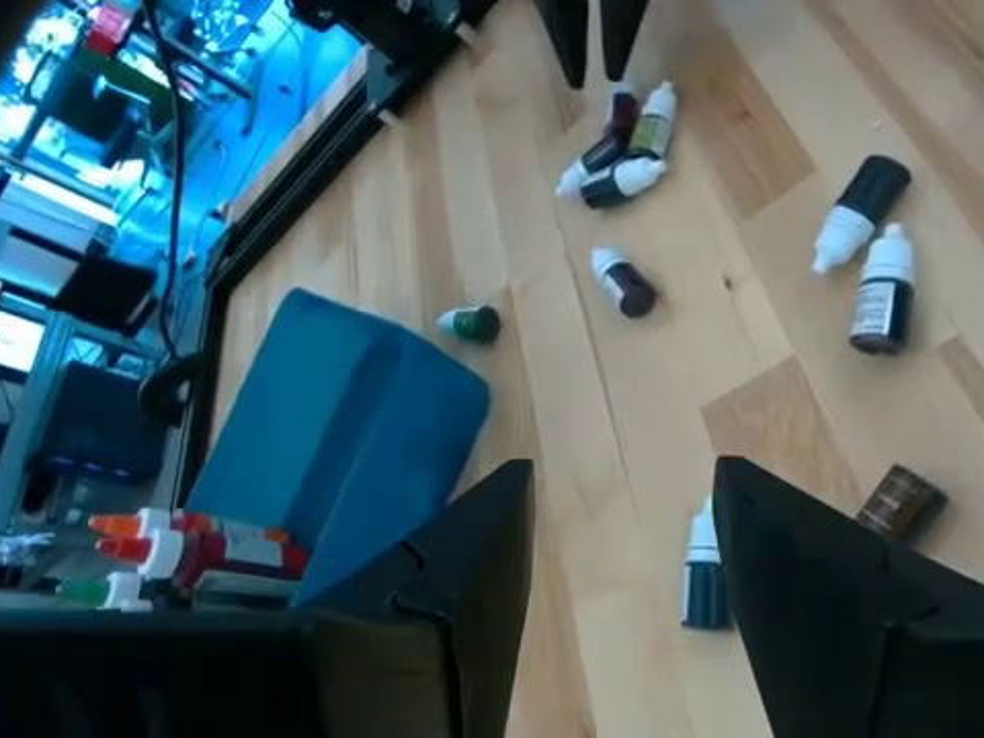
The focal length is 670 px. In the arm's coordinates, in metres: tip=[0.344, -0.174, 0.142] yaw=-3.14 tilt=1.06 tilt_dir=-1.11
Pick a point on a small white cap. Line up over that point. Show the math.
Small white cap: at (638, 173)
Going straight down, the gripper lands at: (896, 628)
Error right in the picture ≈ -0.064 m
Error up in the picture ≈ 0.226 m
Picture right, in the arm's axes = (cos(yaw), sin(yaw)) = (cos(-3.14), sin(-3.14)) = (-1.000, -0.002)
Picture up, in the arm's axes = (-sin(yaw), cos(yaw)) = (0.002, -1.000)
Move = error right × picture right + error up × picture up = -0.064 × (-1.000, -0.002) + 0.226 × (0.002, -1.000) = (0.064, -0.226) m
Goal = tip + move = (0.344, -0.174) + (0.064, -0.226) = (0.408, -0.400) m
Distance to move = √(0.064² + (-0.226)²) = 0.235 m
Already lined up (within 0.02 m)? 0.235 ≥ 0.02, so no
